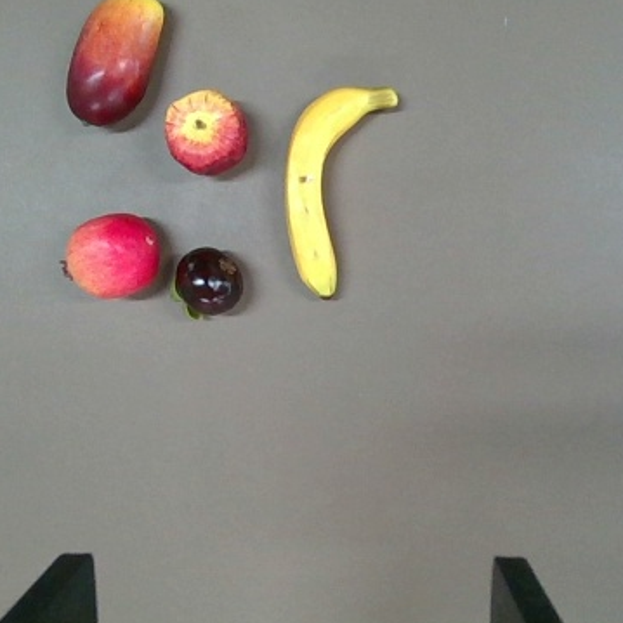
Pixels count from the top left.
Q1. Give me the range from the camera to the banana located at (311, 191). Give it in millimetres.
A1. 585 millimetres

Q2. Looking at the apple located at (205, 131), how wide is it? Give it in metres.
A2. 0.067 metres

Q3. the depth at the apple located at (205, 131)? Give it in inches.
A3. 21.9 inches

